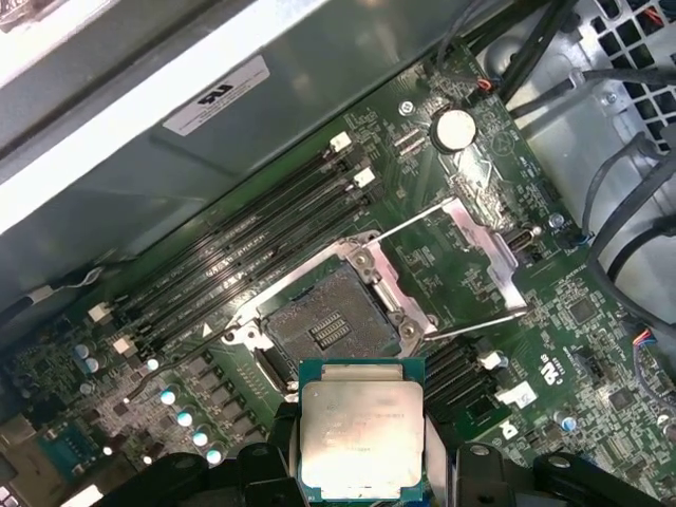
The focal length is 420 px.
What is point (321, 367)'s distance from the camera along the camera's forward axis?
0.155 metres

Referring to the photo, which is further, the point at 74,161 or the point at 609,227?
the point at 609,227

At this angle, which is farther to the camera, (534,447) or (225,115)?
(534,447)

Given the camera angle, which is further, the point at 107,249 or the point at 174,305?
the point at 174,305

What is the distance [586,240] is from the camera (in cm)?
20.9

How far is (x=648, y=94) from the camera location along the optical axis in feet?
0.706

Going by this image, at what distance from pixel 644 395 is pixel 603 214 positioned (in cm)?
10.8

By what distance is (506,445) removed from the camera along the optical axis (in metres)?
0.242

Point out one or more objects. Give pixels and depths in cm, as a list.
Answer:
- motherboard (592, 317): 23.4 cm
- open socket (330, 327): 22.8 cm
- cpu (362, 438): 14.7 cm

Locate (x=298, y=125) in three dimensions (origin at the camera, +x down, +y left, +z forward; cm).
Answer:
(-6.4, 1.8, 19.8)

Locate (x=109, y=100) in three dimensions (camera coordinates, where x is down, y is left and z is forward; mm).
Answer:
(-27, 39, 71)

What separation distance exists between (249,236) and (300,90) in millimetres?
94

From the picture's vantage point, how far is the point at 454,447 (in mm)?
116

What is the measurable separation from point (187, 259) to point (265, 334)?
0.190 ft

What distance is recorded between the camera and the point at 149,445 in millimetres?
236

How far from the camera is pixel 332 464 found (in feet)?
0.484

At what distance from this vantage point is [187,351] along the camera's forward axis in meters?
0.231

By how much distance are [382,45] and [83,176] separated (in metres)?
0.128
